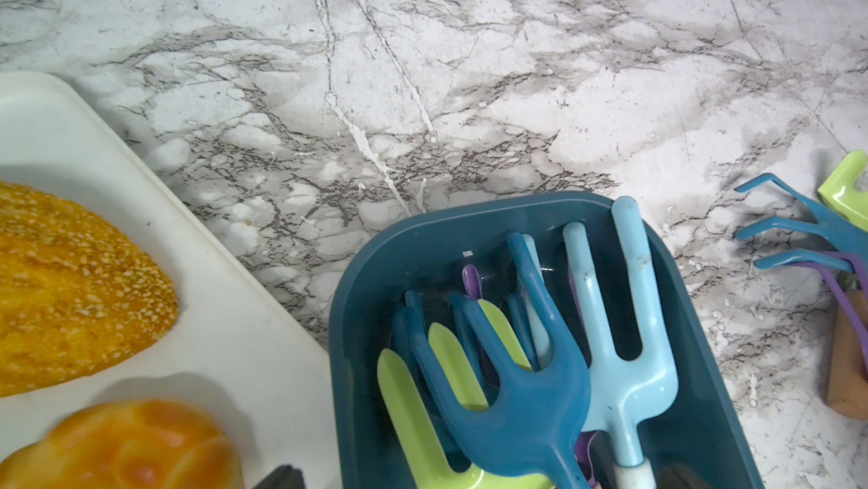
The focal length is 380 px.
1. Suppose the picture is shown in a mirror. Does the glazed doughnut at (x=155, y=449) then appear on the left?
no
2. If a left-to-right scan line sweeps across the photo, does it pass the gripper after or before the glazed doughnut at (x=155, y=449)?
after
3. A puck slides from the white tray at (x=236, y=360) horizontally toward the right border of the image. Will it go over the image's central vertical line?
yes
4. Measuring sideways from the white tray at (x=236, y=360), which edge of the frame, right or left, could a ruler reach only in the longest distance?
right
